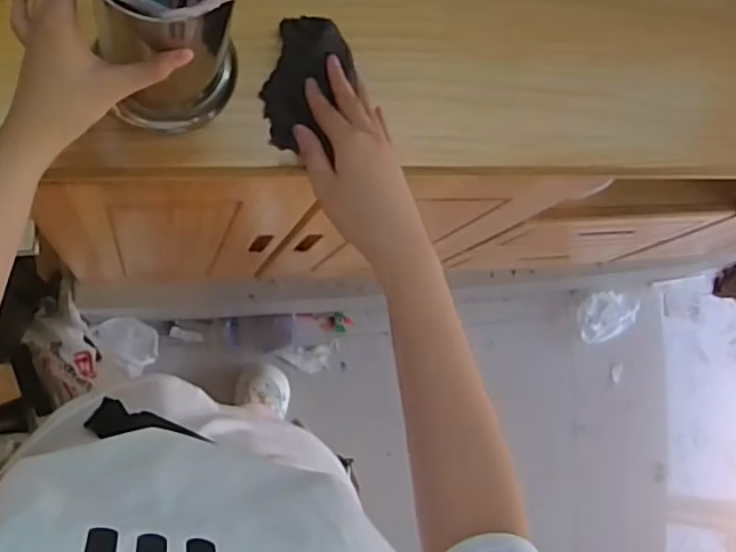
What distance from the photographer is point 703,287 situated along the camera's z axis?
2056mm

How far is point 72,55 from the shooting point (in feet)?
1.30

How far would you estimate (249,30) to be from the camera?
1.858ft

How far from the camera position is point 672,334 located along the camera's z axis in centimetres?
198.2

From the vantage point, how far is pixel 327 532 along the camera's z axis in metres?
0.34

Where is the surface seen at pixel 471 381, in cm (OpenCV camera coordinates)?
(7.2, 7.1, 47.4)

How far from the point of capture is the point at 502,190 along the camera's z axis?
715 mm

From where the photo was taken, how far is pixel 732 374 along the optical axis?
2062mm

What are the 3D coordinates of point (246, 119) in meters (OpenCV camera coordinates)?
(-0.098, -0.128, 0.558)

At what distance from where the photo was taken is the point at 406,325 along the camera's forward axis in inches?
18.47

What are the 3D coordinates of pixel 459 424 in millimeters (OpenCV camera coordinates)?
(64, 98, 458)

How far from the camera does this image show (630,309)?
6.107 ft
